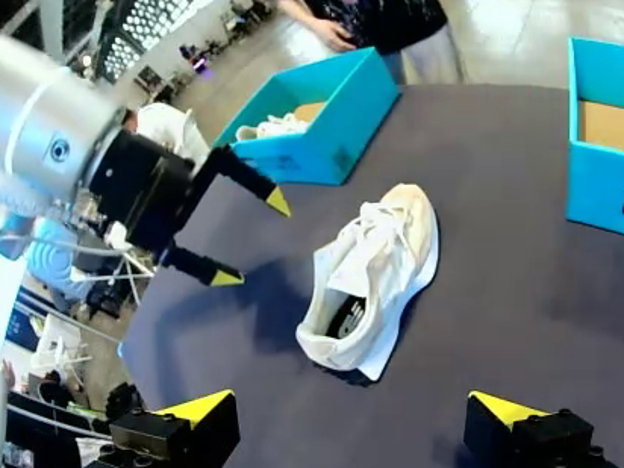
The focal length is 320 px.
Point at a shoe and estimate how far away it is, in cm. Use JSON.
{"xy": [370, 280], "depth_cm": 35.1}
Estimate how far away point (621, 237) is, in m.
0.31
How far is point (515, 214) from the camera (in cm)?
40.6
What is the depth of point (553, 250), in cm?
35.9
